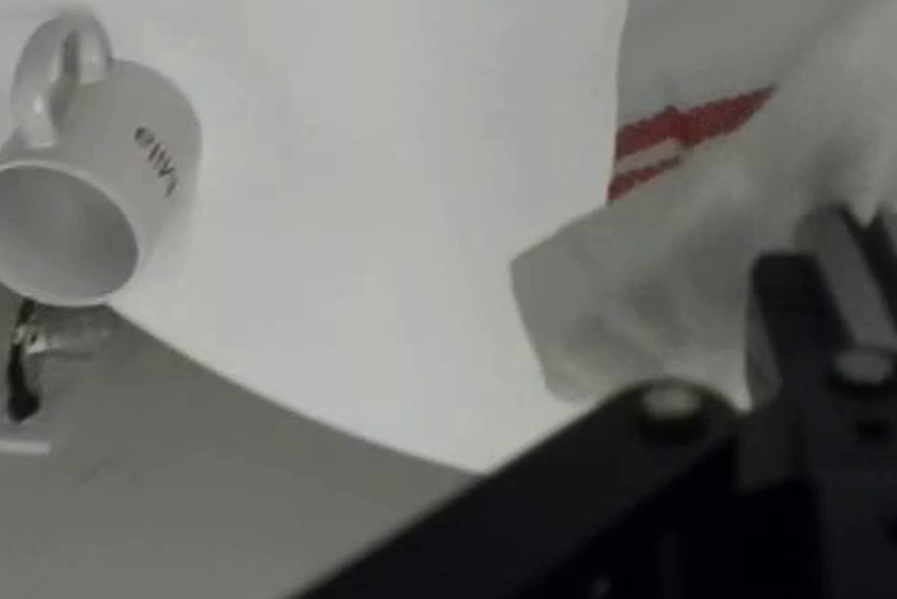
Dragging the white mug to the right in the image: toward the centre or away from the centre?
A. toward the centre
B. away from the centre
A
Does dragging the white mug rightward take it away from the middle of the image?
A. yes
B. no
B
